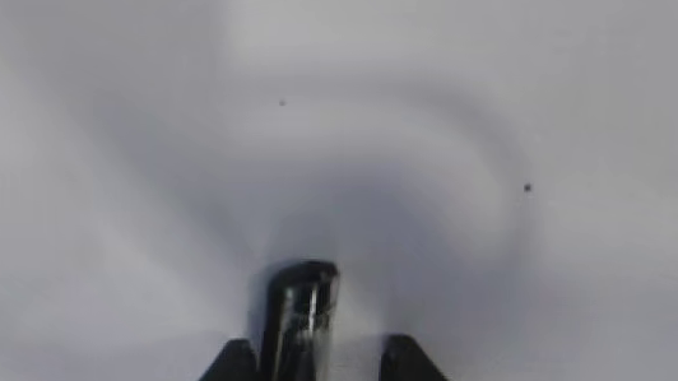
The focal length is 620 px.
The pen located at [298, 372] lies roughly 1.1 cm from the fingertips.
